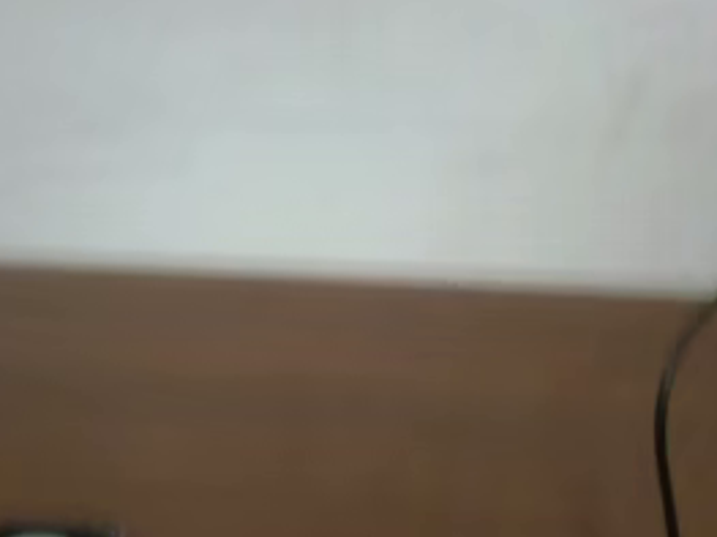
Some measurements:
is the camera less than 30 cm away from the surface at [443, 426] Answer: no
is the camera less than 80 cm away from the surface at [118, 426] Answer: yes
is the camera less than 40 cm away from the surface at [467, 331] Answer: no
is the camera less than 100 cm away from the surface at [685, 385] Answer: yes
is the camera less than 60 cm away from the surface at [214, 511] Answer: yes
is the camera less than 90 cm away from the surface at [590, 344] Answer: yes
